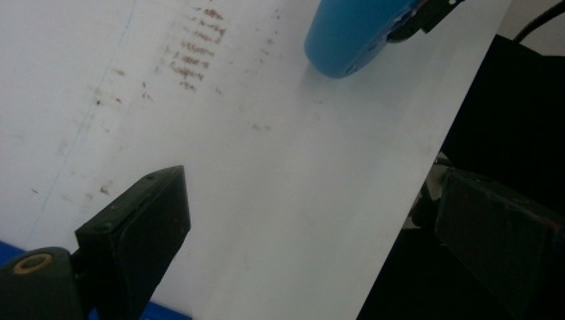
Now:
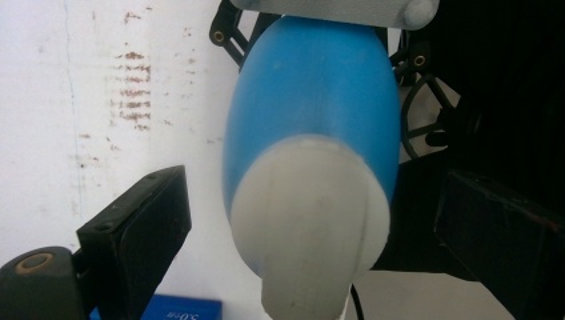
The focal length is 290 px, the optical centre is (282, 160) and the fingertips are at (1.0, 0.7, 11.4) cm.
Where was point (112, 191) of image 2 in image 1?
[120, 142]
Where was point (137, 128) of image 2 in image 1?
[183, 85]
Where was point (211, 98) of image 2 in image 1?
[275, 83]
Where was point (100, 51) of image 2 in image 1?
out of view
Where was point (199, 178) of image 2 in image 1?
[229, 161]
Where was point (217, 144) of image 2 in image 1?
[264, 132]
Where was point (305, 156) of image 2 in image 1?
out of view
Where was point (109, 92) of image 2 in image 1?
[170, 38]
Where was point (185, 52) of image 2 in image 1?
[268, 31]
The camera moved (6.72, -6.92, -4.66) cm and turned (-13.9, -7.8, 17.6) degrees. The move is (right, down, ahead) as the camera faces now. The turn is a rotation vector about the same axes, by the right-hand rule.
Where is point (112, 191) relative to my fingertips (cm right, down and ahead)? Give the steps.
Same point in image 1: (120, 142)
Lens distortion: small
With the camera's turn undone = (120, 142) rotated by (13.9, 7.8, -17.6) degrees = (156, 117)
Shift in y = 117 - 191 = -74 px
Pixels from centre = 117 - 160 = -43 px
Depth = (focal length * move down - pixels from centre * move ahead) / shift = (290 * (-6.92) - (-43) * (-4.66)) / (-74) = (-2006.8 - 200.38) / (-74) = -2207.18 / (-74) = 29.8 cm
Right of the camera: about -17.6 cm
Down from the camera: about 3.2 cm
Offset = (right, down, depth) - fingertips = (-17.6, 3.2, 29.8) - (1.0, 0.7, 11.4) = (-18.6, 2.5, 18.4) cm
Is that point where the fingertips would close? no
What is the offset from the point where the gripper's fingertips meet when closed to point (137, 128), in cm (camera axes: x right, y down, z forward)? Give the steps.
Same point in image 1: (183, 85)
Lens distortion: small
With the camera's turn undone = (183, 85) rotated by (13.9, 7.8, -17.6) degrees = (189, 40)
Shift in y = 40 - 128 = -88 px
Pixels from centre = 40 - 160 = -120 px
Depth = (focal length * move down - pixels from centre * move ahead) / shift = (290 * (-6.92) - (-120) * (-4.66)) / (-88) = (-2006.8 - 559.2) / (-88) = -2566 / (-88) = 29.2 cm
Right of the camera = (x - centre x) * depth / focal length = (137 - 282) * 29.2 / 290 = -14.6 cm
Down from the camera = (y - centre y) * depth / focal length = (128 - 160) * 29.2 / 290 = -3.2 cm
Offset = (right, down, depth) - fingertips = (-14.6, -3.2, 29.2) - (1.0, 0.7, 11.4) = (-15.6, -3.9, 17.8) cm
Is that point where the fingertips would close? no
